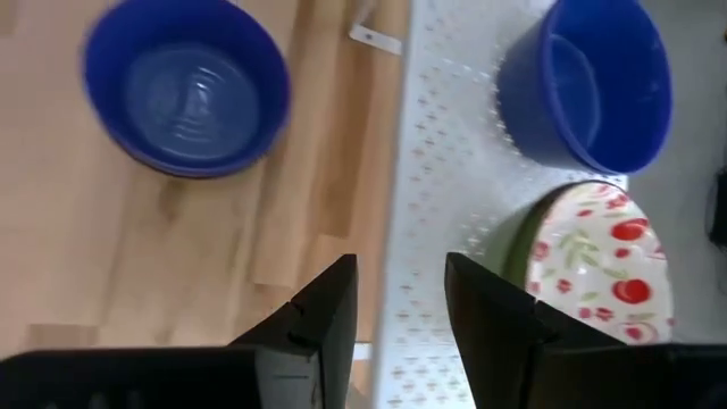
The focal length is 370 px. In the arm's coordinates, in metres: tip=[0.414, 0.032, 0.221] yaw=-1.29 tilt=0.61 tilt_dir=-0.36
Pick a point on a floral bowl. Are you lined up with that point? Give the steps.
Floral bowl: at (596, 261)
Where the gripper would land if it went straight down: (280, 255)
Gap right in the picture ≈ 0.161 m
Gap up in the picture ≈ -0.003 m
Picture right, in the arm's axes = (cos(yaw), sin(yaw)) = (cos(-1.29), sin(-1.29)) = (0.277, -0.961)
Picture up, in the arm's axes = (-sin(yaw), cos(yaw)) = (0.961, 0.277)
Move = gap right × picture right + gap up × picture up = 0.161 × (0.277, -0.961) + (-0.003) × (0.961, 0.277) = (0.042, -0.156) m
Target = tip + move = (0.414, 0.032) + (0.042, -0.156) = (0.456, -0.124) m
Length of the move = √(0.042² + (-0.156)²) = 0.162 m
Lined up (within 0.02 m)? 0.162 ≥ 0.02, so no
